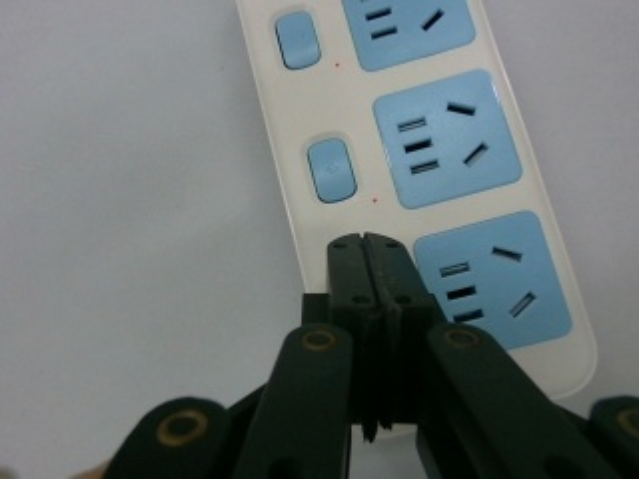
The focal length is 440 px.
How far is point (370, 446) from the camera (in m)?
0.136
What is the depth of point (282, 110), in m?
0.130
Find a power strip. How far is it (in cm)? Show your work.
Pixel: (406, 160)
Endpoints: (292, 225), (536, 164)
Size in the image = sqrt((536 - 292)**2 + (225 - 164)**2) = 252 px
True size ~ 6.9 cm
Depth = focal length * true size / size in the image = 440 * 6.9 / 252 = 12.0 cm
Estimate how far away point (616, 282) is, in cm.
13.9
